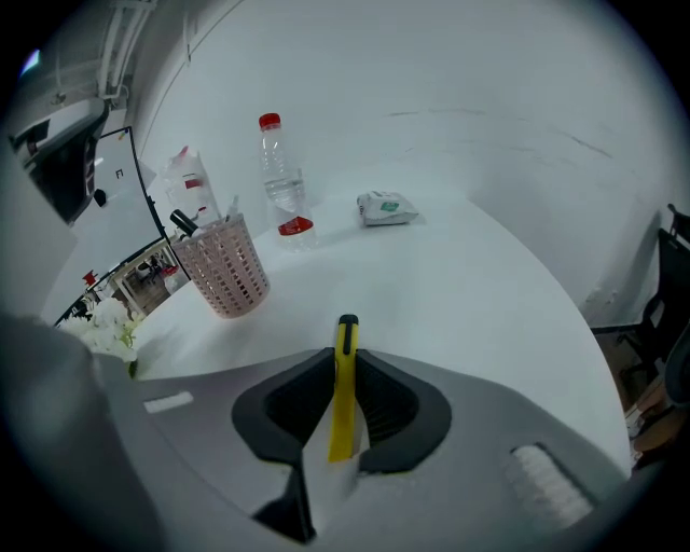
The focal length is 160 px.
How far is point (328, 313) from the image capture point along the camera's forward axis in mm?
163

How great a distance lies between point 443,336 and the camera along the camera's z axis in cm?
12.2

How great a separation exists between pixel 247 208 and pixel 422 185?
93.4 centimetres

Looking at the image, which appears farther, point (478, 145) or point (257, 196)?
point (257, 196)

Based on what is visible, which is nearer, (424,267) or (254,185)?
(424,267)

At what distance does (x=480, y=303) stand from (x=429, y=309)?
5.9 centimetres

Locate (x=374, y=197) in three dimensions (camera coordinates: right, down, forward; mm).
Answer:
(60, -160, 329)

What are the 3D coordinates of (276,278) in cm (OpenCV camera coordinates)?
(-10.2, 0.9, 22.7)

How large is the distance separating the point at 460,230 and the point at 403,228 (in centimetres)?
11.6

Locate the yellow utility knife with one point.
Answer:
(344, 401)

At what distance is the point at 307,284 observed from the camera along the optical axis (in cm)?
20.7

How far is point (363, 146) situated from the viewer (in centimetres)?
50.6

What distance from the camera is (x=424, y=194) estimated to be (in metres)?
0.538

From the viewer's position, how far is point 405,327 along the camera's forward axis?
13.8cm

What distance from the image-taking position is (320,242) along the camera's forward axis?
12.14 inches

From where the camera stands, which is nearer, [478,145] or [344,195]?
[478,145]

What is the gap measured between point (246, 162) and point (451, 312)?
40.54 inches

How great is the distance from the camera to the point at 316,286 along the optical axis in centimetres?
20.1
